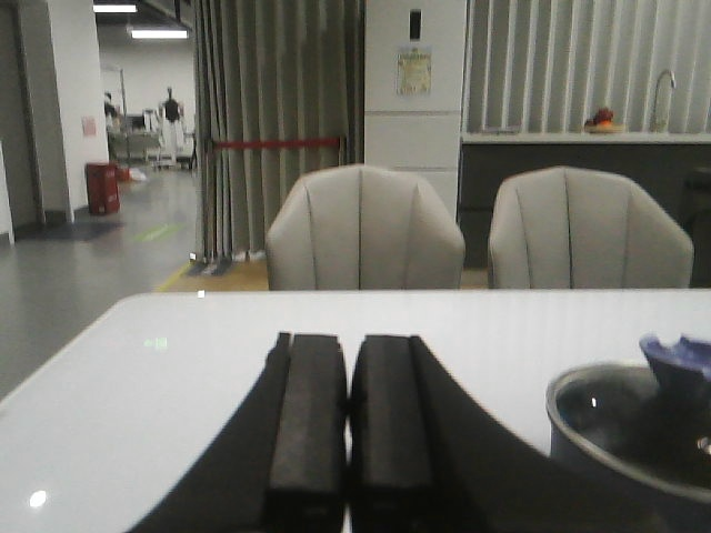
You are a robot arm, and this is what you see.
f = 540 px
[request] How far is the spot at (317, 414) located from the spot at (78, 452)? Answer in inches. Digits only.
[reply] 19.1
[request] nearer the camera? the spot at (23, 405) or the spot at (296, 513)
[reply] spot at (296, 513)
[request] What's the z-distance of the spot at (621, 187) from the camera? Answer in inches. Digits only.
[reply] 53.9
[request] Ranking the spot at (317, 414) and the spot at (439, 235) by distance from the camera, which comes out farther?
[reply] spot at (439, 235)
